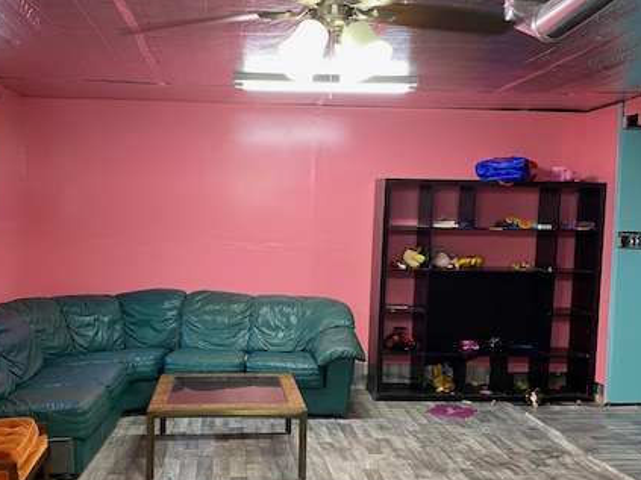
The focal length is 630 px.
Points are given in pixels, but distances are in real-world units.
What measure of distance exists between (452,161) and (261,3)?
334cm

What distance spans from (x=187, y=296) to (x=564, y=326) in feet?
11.4

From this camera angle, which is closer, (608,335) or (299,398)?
(299,398)

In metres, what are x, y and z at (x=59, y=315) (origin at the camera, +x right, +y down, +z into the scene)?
(-2.09, 0.61, 4.91)

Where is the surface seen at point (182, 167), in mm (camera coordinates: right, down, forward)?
(-1235, -647, 5623)

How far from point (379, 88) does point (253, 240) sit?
1.85m

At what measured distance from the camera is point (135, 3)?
116 inches

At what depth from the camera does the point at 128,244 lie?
18.3 feet

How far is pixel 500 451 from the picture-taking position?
4239mm

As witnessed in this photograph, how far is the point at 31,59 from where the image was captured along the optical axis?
4.04 m

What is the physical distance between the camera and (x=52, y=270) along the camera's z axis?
550 cm

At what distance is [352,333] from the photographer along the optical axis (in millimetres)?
5143

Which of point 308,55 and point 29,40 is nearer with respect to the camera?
point 308,55

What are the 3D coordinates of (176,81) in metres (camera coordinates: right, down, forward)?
(-1.07, -1.18, 4.71)

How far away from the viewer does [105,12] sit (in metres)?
3.08

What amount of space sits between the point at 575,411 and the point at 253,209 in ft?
10.5

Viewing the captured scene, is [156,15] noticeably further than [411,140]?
No

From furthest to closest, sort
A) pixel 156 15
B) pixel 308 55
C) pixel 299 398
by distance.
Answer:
pixel 299 398 > pixel 156 15 > pixel 308 55

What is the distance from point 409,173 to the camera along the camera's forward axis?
230 inches

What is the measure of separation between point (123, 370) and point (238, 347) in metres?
1.10

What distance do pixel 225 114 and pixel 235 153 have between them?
356 millimetres

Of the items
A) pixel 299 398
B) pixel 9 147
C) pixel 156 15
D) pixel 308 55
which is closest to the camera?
pixel 308 55

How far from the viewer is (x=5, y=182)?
16.4 ft
